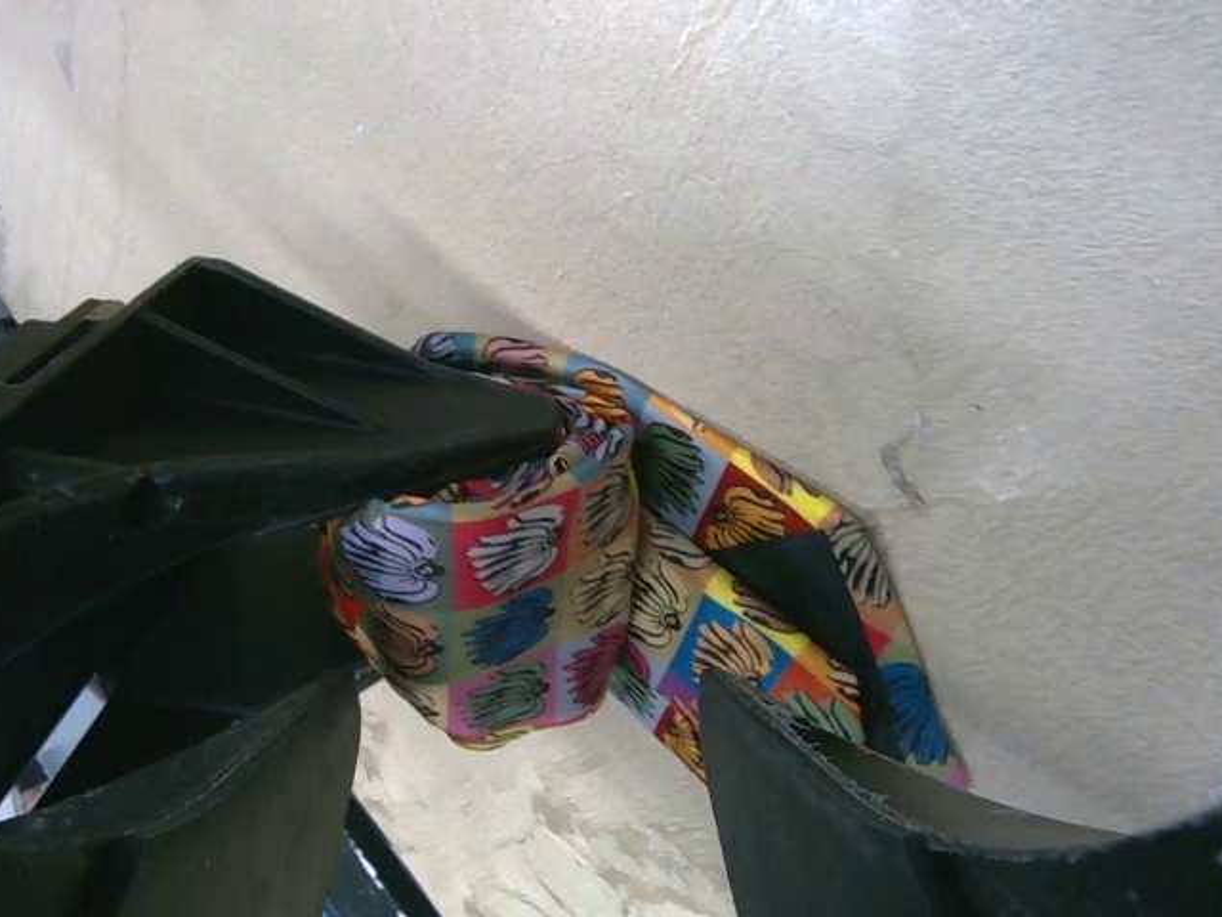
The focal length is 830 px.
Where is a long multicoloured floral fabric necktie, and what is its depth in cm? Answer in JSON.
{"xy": [636, 564], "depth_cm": 17.0}
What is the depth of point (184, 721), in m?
0.151
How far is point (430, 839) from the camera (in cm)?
29.8
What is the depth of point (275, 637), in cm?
16.5
